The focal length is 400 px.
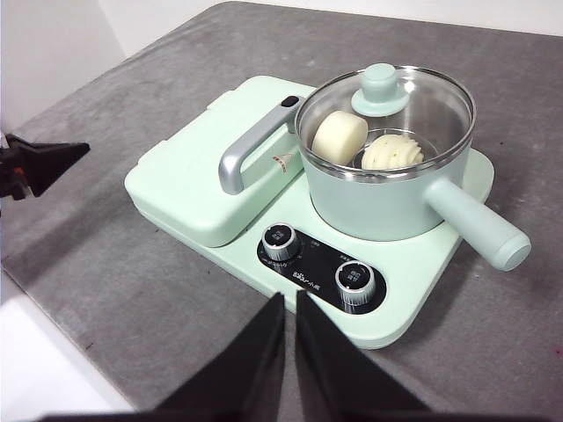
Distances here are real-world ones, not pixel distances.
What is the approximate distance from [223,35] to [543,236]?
77.5cm

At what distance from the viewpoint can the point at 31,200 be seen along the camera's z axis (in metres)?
0.619

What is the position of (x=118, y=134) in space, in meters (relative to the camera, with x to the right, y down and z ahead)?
(-0.301, -0.134, 0.703)

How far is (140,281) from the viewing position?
468mm

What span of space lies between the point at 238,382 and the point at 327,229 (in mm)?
328

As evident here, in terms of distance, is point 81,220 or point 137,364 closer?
point 137,364

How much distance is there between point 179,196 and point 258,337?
0.352m

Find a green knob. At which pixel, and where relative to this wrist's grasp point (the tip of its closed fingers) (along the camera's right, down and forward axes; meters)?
[381, 89], offset (0.075, -0.129, 0.203)

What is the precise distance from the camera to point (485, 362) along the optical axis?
0.341 m

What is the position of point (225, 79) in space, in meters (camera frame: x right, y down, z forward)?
(-0.121, -0.252, 0.767)

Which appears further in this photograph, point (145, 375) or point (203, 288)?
point (203, 288)

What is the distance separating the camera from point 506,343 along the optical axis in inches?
13.72

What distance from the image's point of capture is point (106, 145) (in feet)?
2.248

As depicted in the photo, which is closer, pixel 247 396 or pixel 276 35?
pixel 247 396

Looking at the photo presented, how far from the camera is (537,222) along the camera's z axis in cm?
42.5

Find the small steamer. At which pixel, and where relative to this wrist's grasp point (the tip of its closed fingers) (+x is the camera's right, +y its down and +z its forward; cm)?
(386, 185), offset (7.8, -5.0, 19.8)

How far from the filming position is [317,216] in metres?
0.413

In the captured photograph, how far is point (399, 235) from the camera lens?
36.7 centimetres

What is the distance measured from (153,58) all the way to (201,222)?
0.649 meters
